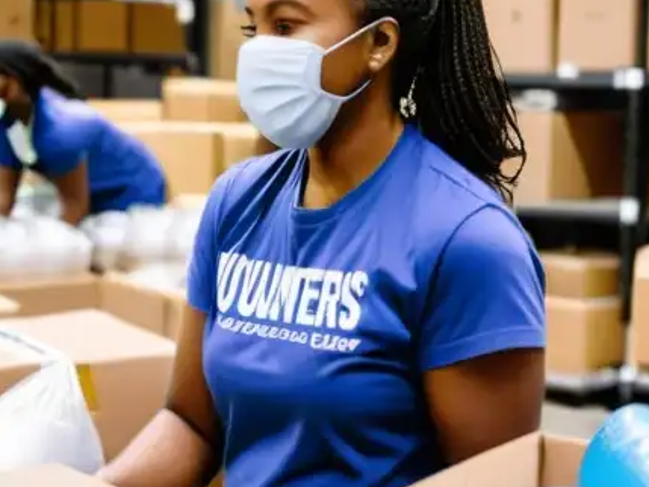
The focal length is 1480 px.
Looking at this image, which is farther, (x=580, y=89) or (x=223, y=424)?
(x=580, y=89)

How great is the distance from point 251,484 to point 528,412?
316 millimetres

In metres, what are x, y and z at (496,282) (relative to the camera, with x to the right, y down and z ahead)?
(0.17, 0.04, 1.51)

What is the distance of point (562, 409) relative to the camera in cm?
626

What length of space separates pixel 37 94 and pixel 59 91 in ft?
1.22

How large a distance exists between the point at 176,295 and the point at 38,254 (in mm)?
706

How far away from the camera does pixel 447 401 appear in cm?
153

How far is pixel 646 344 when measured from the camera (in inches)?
144

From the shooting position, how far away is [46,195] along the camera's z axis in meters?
4.96

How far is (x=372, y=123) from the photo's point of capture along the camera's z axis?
1678 mm

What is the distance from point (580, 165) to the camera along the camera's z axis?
6.57 metres

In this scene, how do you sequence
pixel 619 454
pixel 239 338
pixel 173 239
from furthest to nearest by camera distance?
pixel 173 239 → pixel 239 338 → pixel 619 454

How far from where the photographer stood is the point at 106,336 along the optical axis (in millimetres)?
2846

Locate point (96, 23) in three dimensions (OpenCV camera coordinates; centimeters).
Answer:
(-139, -134, 895)

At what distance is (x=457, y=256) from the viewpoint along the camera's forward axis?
1510 millimetres

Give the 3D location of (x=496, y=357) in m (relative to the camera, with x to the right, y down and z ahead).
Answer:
(0.17, 0.11, 1.51)

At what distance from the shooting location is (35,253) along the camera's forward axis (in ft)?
13.4

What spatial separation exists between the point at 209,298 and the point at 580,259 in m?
4.78

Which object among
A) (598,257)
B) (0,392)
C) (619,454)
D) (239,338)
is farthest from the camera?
(598,257)

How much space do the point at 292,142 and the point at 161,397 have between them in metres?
1.17

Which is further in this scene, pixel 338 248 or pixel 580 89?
pixel 580 89

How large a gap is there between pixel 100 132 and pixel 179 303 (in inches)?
50.5

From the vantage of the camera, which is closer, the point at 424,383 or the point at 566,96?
the point at 424,383
